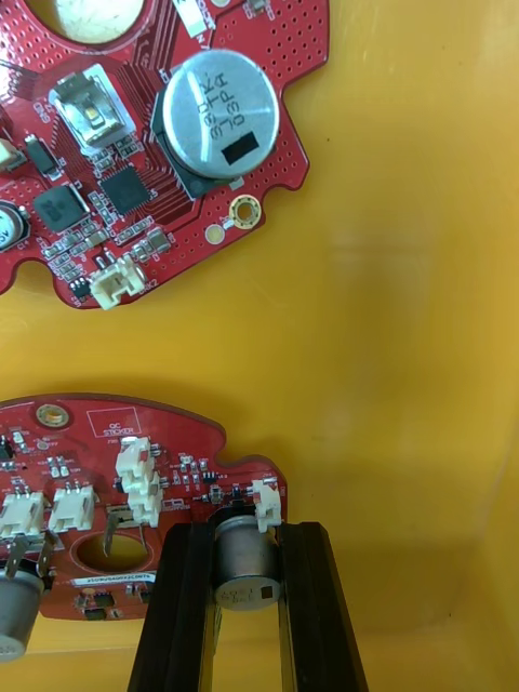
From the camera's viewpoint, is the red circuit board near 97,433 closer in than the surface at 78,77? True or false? False.
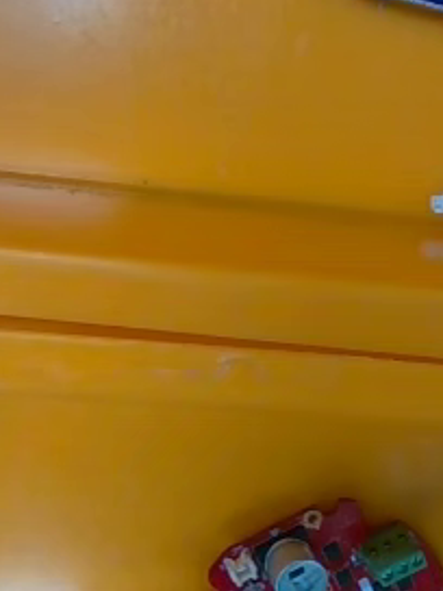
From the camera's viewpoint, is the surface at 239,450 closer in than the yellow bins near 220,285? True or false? False.
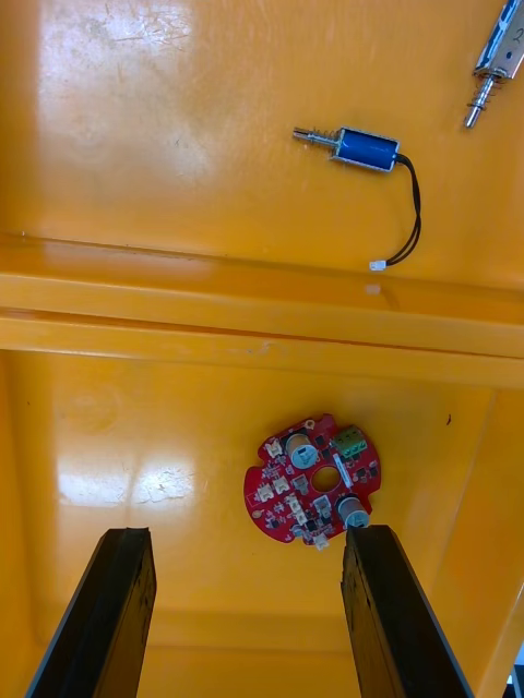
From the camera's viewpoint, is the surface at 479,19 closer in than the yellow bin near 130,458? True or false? True.
